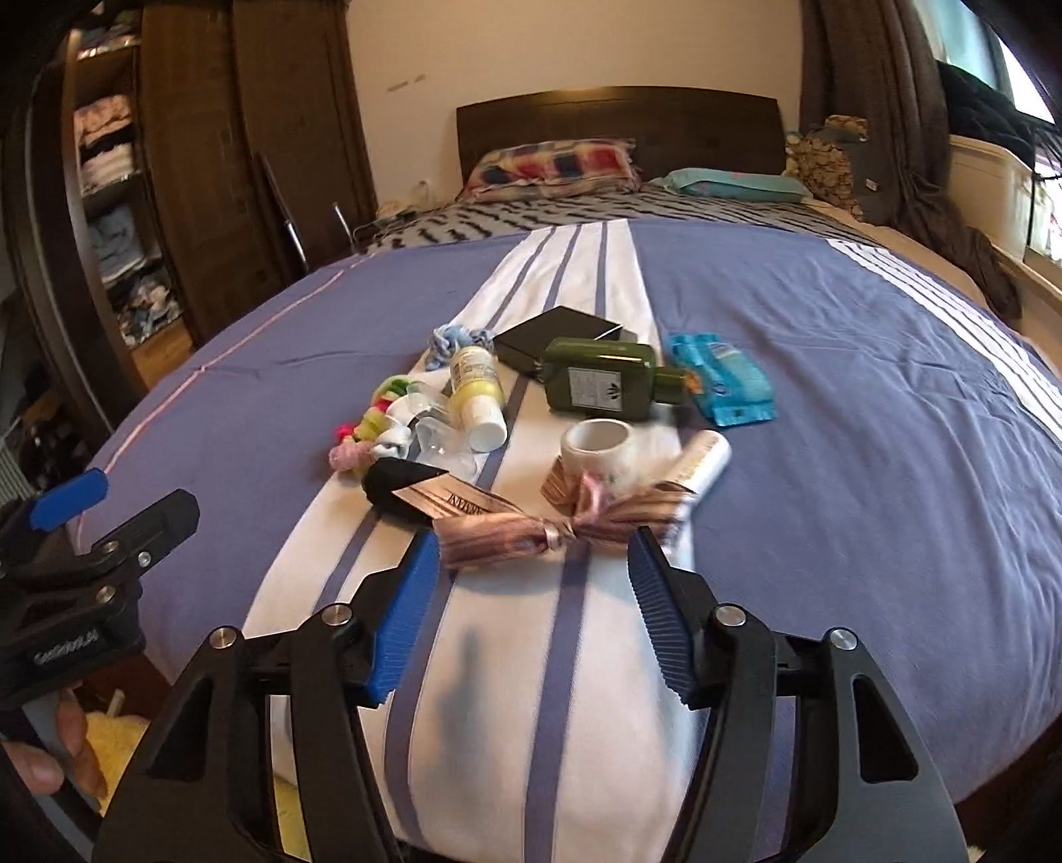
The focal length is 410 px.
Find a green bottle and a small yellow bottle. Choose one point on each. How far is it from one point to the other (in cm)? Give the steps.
Green bottle: at (588, 376), depth ≈ 22.2 cm
Small yellow bottle: at (477, 399), depth ≈ 23.2 cm
Difference across the image ≈ 6.3 cm
Depth difference = 23.2 − 22.2 = 1.0 cm
Total distance = √(difference across the image² + depth difference²) = √(6.3² + 1.0²) = 6.4 cm
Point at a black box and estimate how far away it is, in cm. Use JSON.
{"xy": [522, 346], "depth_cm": 28.6}
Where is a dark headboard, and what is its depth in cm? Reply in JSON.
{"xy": [680, 127], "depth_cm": 127.2}
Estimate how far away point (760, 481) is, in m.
0.171
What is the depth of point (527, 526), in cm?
14.3
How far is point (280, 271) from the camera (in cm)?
134.0
